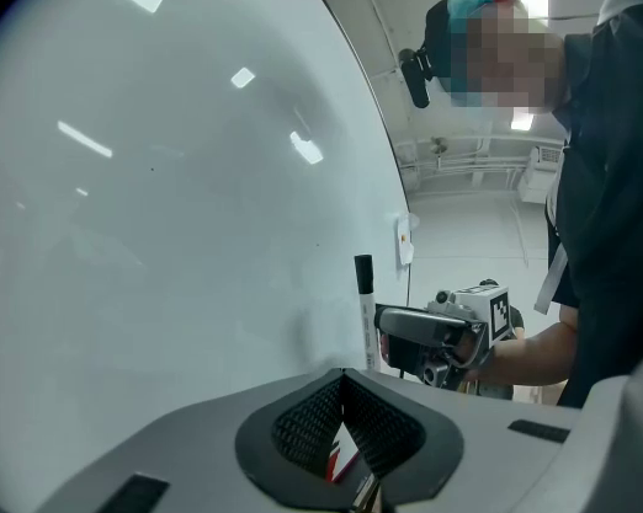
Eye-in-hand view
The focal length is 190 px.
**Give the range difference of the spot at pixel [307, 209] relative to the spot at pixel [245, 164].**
2.7 inches.

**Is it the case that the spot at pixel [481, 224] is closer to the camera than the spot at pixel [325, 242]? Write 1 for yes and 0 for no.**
0

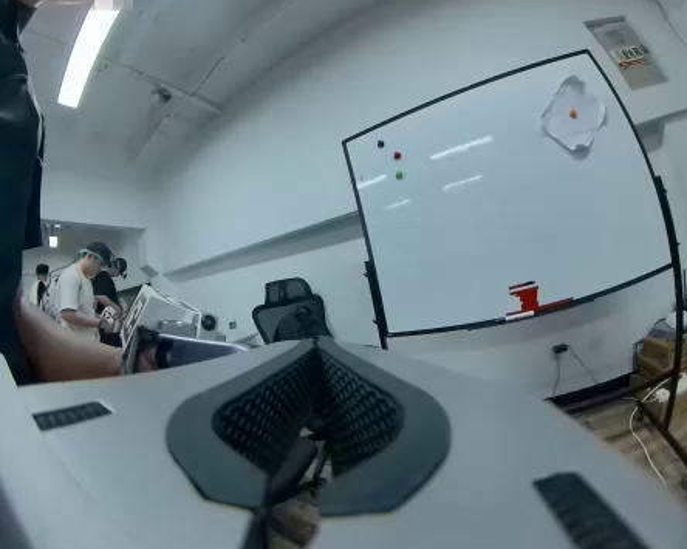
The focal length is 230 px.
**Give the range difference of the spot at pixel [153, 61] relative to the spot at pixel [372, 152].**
9.5 inches.

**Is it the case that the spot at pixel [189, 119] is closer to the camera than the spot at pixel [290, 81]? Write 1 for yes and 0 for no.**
0

